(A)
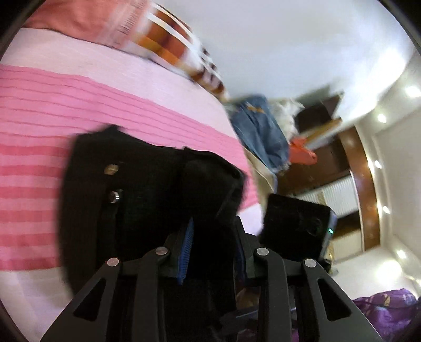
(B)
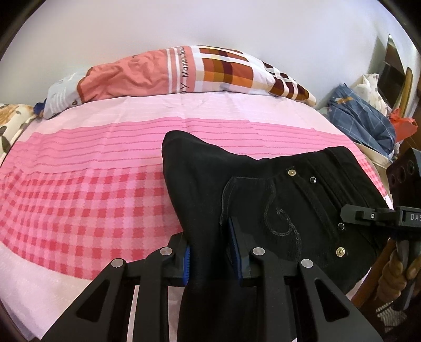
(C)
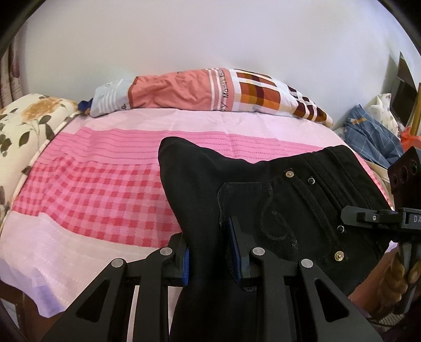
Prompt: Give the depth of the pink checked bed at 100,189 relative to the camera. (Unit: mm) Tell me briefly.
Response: Depth: 240 millimeters.

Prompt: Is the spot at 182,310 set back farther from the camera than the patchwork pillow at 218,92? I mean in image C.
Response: nope

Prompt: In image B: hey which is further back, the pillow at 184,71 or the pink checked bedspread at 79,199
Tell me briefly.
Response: The pillow is farther.

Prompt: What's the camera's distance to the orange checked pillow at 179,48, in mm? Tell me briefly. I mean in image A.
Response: Depth: 356 millimeters.

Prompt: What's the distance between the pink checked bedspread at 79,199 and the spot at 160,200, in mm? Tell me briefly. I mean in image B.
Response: roughly 122 millimeters

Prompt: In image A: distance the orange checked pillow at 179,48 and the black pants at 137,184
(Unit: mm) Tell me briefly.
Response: approx 440 millimeters

